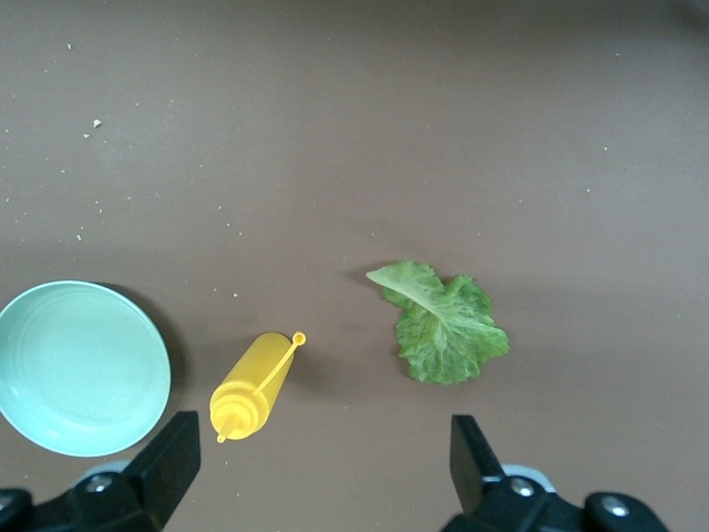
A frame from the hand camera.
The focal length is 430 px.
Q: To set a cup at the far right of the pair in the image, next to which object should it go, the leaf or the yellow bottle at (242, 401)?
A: the leaf
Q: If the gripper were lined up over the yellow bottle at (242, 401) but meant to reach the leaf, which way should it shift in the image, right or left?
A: right
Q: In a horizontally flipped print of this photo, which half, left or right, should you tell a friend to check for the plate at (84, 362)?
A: right
